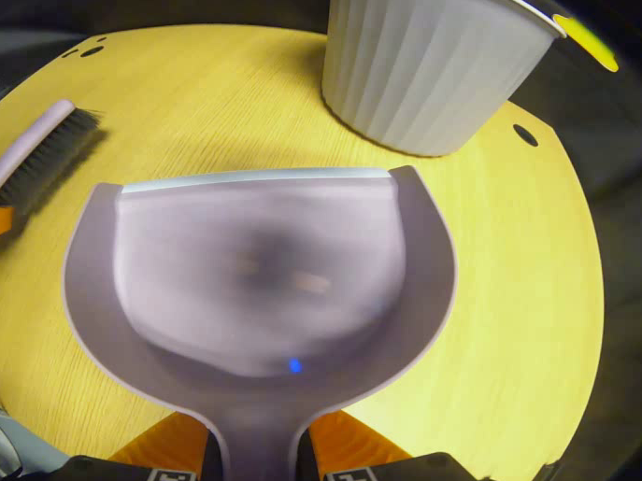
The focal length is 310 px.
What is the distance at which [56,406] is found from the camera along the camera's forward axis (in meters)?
0.14

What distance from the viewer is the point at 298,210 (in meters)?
0.19

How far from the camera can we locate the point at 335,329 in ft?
0.55

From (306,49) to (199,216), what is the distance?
41.8 centimetres

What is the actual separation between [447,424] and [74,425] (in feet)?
1.03

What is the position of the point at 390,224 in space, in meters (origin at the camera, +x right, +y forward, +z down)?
(0.047, 0.197, -0.012)

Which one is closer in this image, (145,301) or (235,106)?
(145,301)

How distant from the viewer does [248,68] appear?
0.36 metres

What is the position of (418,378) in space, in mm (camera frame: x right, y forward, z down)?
(83, 204, 118)

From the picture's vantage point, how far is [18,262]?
18.1 centimetres

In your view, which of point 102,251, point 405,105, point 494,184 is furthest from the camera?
point 494,184

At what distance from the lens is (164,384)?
0.381 ft

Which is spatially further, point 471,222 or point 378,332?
point 471,222

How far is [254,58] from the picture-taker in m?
0.38

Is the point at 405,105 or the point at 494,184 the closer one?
the point at 405,105

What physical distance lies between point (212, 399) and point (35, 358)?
0.20 meters

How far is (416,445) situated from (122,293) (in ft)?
0.83

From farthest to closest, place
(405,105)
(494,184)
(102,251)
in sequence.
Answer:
(494,184)
(405,105)
(102,251)

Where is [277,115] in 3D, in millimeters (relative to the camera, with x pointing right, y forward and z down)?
(-42, 310, -161)

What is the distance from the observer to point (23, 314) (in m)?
0.16

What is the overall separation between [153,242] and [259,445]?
148 millimetres

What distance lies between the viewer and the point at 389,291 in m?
0.18

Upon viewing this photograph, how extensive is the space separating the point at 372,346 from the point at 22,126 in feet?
1.91
